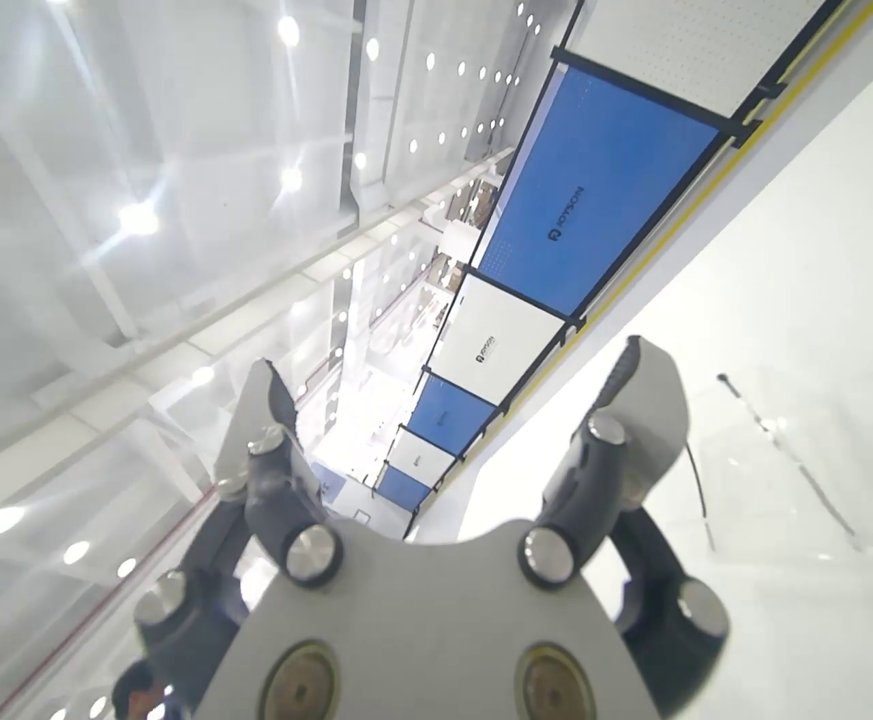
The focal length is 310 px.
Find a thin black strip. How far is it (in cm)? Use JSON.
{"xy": [592, 68], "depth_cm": 163.0}
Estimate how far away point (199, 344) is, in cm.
621.3
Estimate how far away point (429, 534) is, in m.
3.871
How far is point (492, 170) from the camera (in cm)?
1094.1
